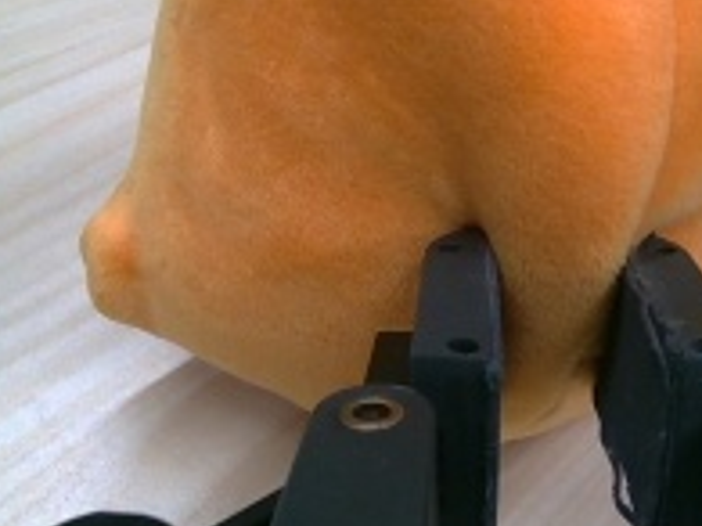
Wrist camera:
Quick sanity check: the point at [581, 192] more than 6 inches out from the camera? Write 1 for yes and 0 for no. 0
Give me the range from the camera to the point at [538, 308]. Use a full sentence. The estimated depth of the point at [538, 308] from the camera is 3.4 inches.
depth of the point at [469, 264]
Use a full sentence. From the viewpoint of this photo, the point at [469, 264] is 3.3 inches away.
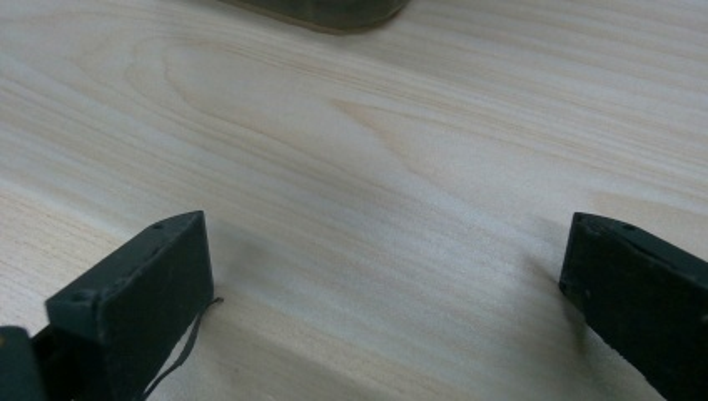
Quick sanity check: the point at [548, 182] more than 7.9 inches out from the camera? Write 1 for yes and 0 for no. 0
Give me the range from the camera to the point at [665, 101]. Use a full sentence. The estimated depth of the point at [665, 101] from the camera is 4.9 inches.
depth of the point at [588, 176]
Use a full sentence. From the viewpoint of this photo, the point at [588, 176] is 4.4 inches away.
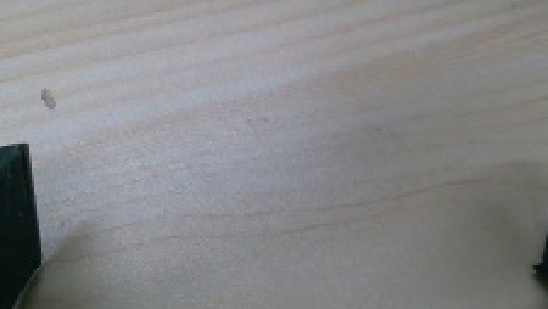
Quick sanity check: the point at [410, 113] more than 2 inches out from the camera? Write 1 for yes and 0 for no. 1
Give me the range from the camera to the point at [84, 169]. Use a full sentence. The estimated depth of the point at [84, 169] from the camera is 4.2 inches.
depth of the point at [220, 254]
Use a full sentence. From the viewpoint of this photo, the point at [220, 254] is 3.9 inches away.
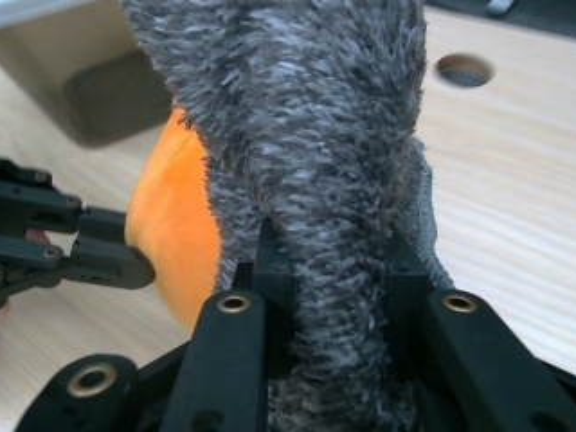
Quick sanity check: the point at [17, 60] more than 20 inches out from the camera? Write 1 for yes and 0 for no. 0
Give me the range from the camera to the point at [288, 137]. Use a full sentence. The estimated depth of the point at [288, 137] from the camera is 3.0 inches.
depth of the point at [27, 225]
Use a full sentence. From the viewpoint of this photo, the point at [27, 225] is 7.7 inches away.
